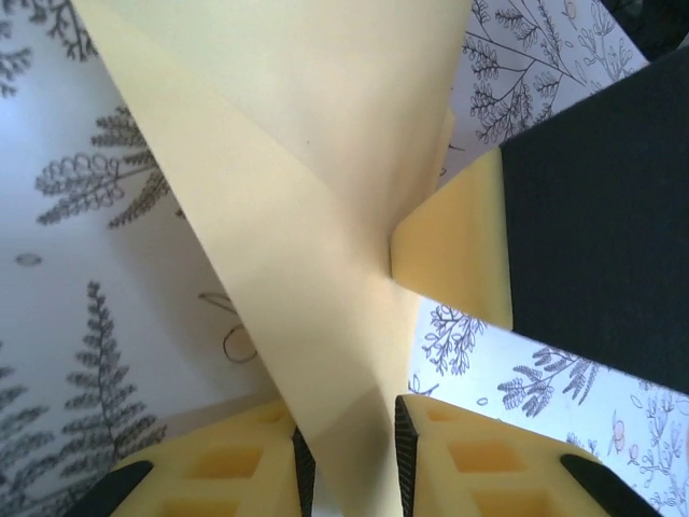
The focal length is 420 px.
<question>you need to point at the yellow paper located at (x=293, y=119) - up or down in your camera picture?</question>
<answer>up</answer>
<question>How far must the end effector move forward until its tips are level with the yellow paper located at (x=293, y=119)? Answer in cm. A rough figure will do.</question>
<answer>3 centimeters</answer>
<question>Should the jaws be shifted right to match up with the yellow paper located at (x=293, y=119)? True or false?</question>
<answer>false</answer>
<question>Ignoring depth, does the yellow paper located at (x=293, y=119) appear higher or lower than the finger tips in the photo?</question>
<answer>higher</answer>
